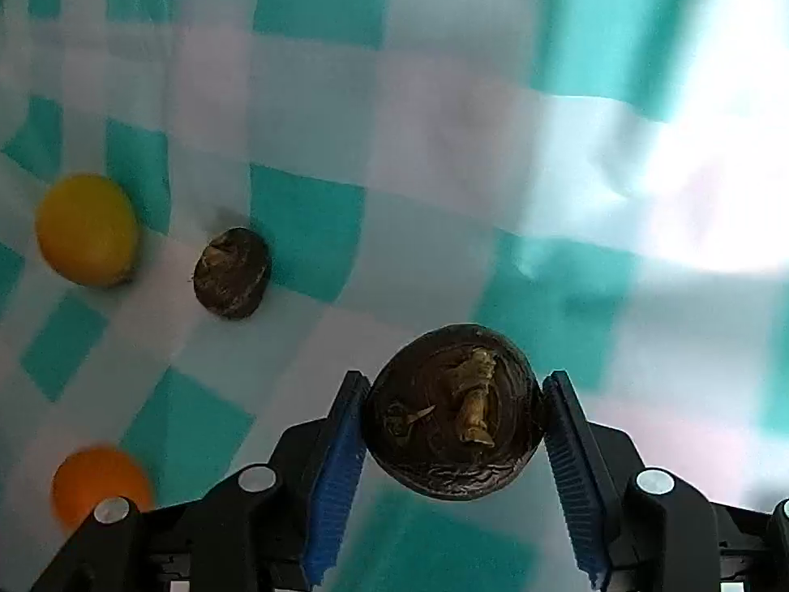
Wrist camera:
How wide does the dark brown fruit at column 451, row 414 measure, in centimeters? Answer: About 3.8 centimeters.
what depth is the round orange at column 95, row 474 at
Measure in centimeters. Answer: About 13.7 centimeters.
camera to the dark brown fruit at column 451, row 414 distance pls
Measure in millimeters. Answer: Looks like 98 millimeters.
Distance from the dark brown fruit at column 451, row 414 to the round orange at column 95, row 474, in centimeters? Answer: roughly 14.6 centimeters
